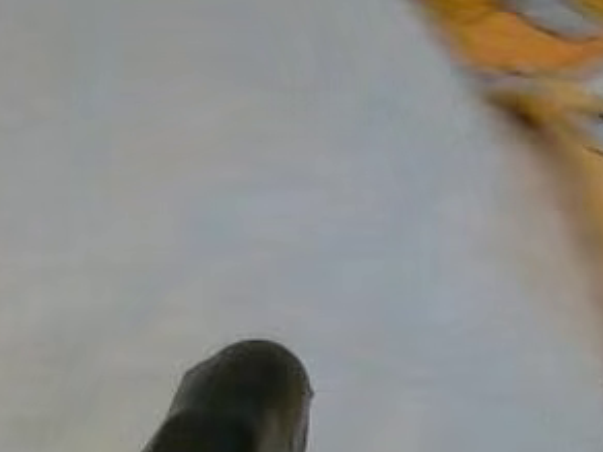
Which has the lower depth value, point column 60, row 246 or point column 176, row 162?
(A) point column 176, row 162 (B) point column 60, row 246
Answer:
(B)
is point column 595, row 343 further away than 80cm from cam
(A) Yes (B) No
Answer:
(B)
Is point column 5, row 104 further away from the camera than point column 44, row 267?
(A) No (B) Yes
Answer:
(B)
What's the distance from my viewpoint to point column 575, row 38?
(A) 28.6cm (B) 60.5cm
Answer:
(B)
